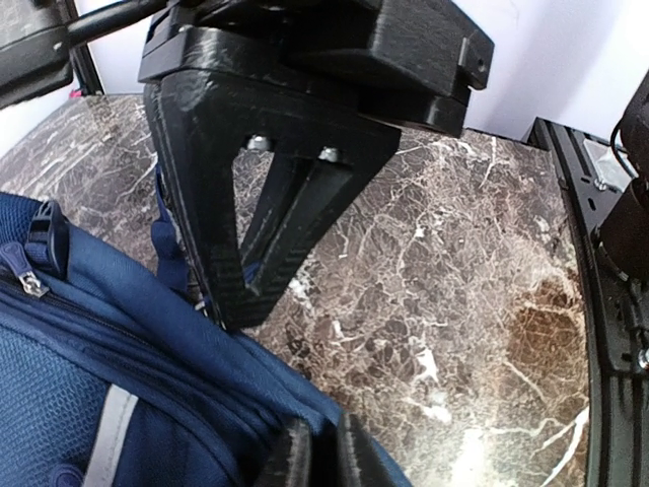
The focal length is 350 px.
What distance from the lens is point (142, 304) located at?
11.5cm

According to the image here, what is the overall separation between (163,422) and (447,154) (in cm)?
29.7

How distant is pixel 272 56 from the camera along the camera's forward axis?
0.065 meters

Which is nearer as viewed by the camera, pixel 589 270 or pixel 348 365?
pixel 348 365

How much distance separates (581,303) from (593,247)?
0.174 ft

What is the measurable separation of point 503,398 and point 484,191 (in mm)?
168

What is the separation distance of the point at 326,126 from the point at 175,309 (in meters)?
0.078

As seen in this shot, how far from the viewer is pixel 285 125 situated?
74 mm

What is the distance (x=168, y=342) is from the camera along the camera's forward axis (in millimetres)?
108

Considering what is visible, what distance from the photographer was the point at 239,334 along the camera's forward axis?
0.366 feet

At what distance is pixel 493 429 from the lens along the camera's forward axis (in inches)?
5.88

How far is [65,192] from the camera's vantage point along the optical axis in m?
0.289

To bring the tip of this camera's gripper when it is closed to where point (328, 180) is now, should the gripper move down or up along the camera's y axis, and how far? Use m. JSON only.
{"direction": "up", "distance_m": 0.073}

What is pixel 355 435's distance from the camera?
0.250ft

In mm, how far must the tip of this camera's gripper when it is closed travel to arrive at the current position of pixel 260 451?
22

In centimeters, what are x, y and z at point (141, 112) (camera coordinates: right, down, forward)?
(-21.9, -16.7, 37.9)

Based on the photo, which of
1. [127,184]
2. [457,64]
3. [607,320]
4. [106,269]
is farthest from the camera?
[127,184]

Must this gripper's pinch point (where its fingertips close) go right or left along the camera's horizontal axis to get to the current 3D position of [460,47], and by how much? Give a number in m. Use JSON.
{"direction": "right", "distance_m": 0.028}

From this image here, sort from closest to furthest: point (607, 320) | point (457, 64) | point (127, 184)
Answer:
point (457, 64) < point (607, 320) < point (127, 184)

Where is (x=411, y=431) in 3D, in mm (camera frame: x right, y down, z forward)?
(48, 94, 154)

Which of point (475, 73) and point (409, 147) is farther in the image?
point (409, 147)

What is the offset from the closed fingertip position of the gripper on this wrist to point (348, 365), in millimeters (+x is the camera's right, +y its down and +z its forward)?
(15, 11, 87)

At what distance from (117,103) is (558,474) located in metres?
0.592

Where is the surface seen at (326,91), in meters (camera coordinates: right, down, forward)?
(0.002, -0.036, 0.076)

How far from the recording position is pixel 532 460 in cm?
13.5

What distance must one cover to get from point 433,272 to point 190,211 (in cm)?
17.4
